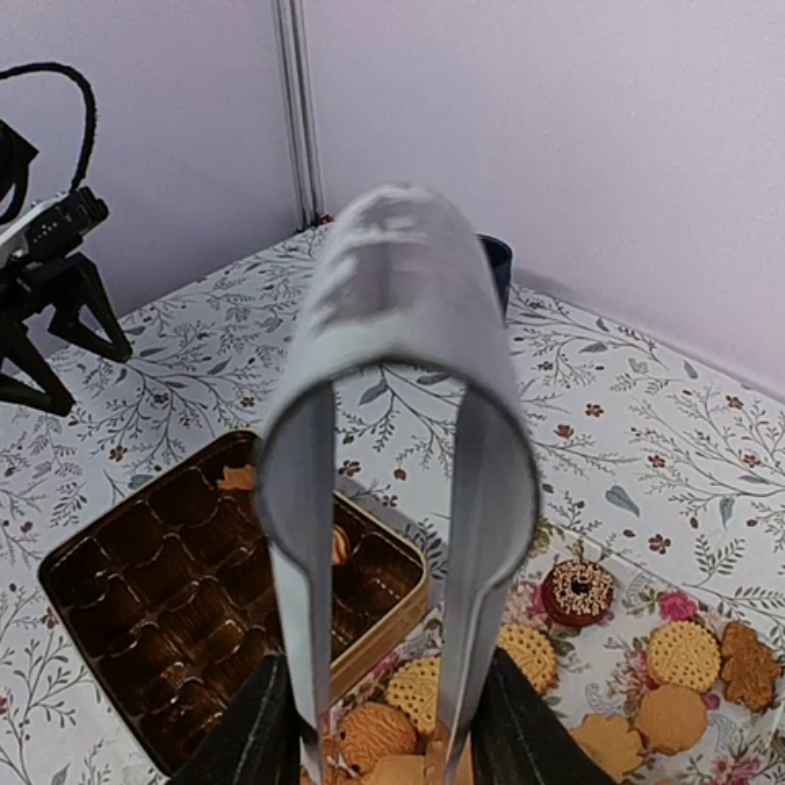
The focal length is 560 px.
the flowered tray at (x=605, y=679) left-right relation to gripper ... right
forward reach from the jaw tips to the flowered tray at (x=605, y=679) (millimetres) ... 112
